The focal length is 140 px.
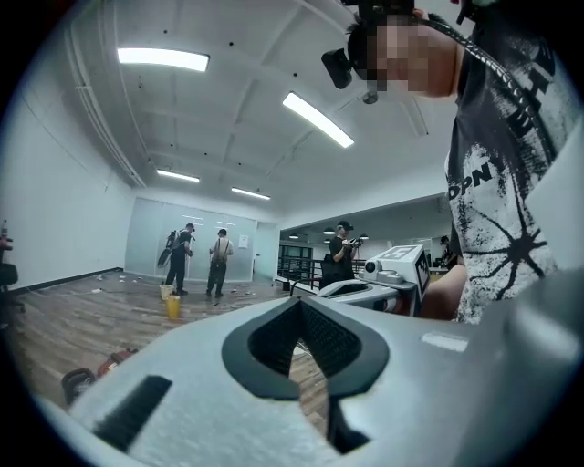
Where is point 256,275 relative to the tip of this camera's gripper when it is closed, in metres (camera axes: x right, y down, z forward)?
(-1.391, 1.526, 4.708)

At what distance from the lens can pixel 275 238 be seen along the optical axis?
5.336m

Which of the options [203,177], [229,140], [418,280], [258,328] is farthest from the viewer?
[203,177]

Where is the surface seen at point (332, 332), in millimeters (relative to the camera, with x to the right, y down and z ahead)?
(22, 58, 69)

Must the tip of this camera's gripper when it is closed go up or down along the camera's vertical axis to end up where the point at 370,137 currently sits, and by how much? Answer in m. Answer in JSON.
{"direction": "up", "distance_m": 1.758}

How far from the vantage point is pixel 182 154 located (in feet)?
9.262

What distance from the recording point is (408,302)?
153mm

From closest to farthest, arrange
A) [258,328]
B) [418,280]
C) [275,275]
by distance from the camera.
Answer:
[258,328] < [418,280] < [275,275]

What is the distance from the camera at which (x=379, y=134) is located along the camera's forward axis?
1.872m

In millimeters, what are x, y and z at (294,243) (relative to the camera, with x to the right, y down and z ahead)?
(-17, 430, 5273)

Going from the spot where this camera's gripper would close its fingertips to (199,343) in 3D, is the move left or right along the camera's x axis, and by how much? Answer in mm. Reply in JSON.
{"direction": "left", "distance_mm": 51}

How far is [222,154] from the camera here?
294.9 cm

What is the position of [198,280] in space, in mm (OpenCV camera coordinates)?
(-3067, 1523, 3747)

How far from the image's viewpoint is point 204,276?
12.728ft

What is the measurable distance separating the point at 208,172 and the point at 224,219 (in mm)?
1627

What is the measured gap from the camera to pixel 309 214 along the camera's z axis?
404.2 centimetres

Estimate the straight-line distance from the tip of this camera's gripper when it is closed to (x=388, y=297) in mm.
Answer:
124

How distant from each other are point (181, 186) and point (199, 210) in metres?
1.085

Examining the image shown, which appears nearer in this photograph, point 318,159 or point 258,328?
point 258,328

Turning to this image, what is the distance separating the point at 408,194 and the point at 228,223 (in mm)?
5011

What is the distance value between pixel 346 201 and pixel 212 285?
388.1 cm

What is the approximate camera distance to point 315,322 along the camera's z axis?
8.5 centimetres

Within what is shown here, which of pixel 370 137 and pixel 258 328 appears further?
pixel 370 137

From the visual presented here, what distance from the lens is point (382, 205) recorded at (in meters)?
2.362

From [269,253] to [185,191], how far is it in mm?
3732

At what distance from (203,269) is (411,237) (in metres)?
6.236
